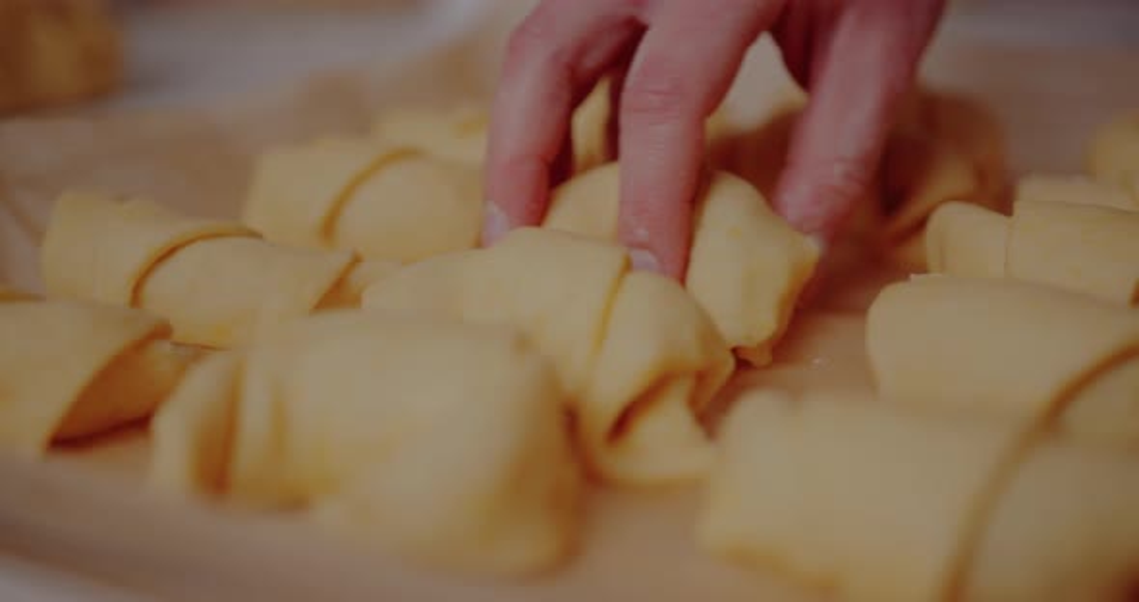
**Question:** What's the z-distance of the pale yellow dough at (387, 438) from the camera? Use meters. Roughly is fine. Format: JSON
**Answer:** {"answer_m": 0.31}

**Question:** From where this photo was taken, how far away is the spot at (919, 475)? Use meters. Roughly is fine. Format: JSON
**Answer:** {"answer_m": 0.29}

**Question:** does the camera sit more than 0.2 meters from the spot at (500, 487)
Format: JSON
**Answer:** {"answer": true}

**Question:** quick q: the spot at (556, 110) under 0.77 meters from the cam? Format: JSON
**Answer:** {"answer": true}

